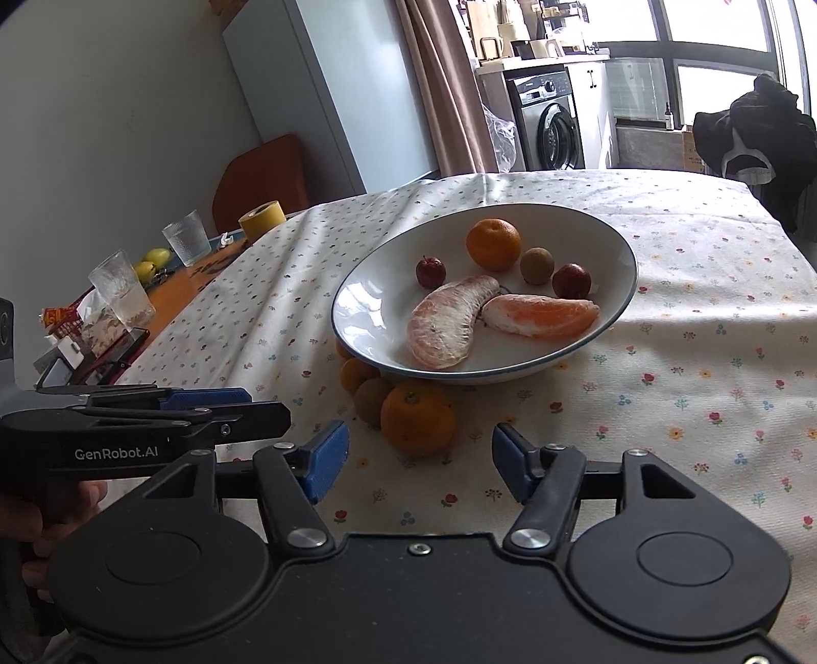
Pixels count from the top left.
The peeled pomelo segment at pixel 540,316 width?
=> ~2.4 cm.
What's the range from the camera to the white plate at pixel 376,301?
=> ~28.9 cm.
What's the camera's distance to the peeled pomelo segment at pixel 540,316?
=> ~21.1 cm.
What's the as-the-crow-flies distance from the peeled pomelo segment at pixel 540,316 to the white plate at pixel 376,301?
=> ~13.0 cm.
